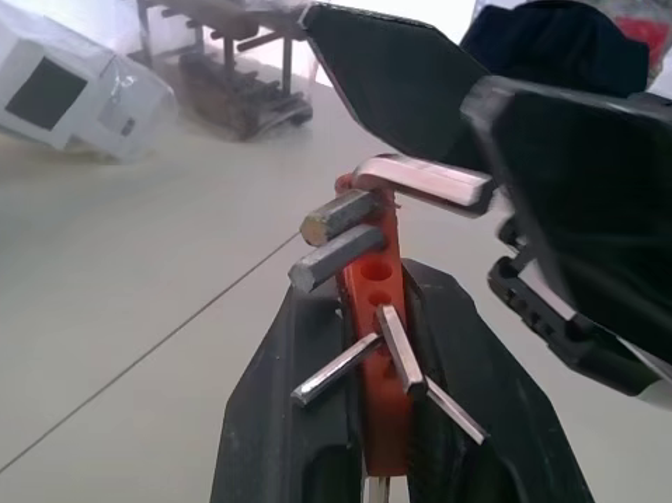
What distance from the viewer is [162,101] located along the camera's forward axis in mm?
479

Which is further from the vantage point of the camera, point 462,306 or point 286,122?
point 286,122

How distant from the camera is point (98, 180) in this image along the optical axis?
44.3 centimetres

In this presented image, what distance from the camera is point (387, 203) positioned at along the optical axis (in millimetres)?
82

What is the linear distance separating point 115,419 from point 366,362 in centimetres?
23.8

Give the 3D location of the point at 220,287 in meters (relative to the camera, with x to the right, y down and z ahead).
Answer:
(-0.076, 0.024, 0.363)

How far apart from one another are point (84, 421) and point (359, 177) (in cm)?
23.9

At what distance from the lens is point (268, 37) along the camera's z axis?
1.740ft

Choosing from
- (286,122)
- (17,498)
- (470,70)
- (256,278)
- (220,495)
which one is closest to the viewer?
(220,495)

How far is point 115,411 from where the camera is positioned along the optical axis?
0.272m

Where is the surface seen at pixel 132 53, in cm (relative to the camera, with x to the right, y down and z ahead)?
(-21.6, -21.1, 57.0)

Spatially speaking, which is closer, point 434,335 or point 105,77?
point 434,335

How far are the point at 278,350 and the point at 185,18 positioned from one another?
20.62 inches

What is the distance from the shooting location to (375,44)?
10.5 cm

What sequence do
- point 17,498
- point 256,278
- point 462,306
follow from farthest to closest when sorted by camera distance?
point 256,278
point 17,498
point 462,306

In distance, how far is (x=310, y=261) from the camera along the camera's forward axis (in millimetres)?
71

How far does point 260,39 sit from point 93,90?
7.00 inches

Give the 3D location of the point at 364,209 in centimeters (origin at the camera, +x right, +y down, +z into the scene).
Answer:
(0.4, -0.6, 7.9)

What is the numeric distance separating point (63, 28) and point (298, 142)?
24.5 centimetres

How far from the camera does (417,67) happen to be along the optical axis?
4.31 inches

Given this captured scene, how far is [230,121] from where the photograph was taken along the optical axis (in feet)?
1.795

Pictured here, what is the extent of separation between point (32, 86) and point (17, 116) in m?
0.025
